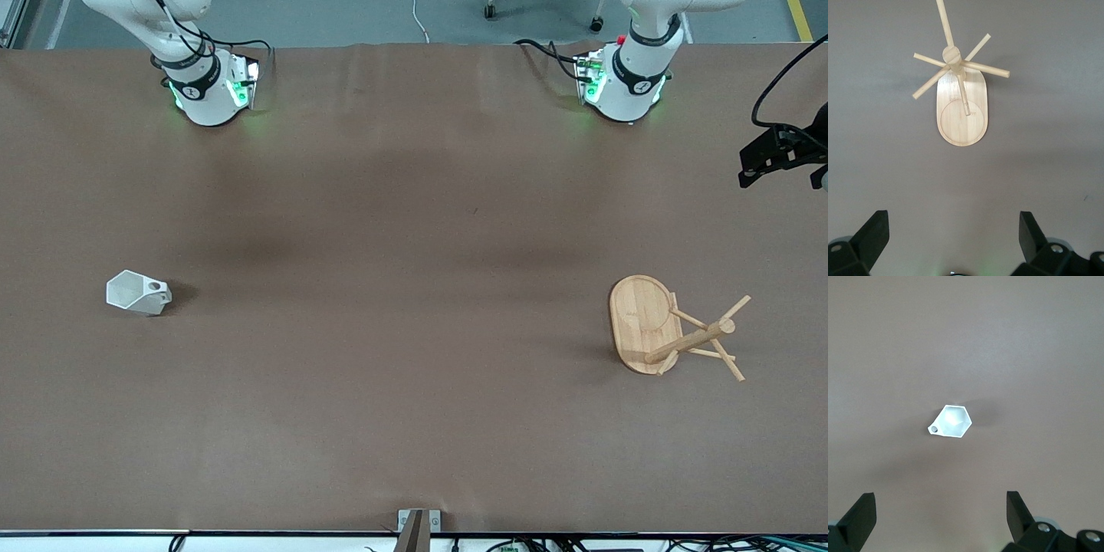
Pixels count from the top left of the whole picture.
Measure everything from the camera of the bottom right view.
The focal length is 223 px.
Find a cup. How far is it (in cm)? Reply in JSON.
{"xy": [953, 422], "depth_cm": 61.0}
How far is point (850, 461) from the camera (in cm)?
66.9
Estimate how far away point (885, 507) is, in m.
0.69
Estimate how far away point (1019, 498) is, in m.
0.14
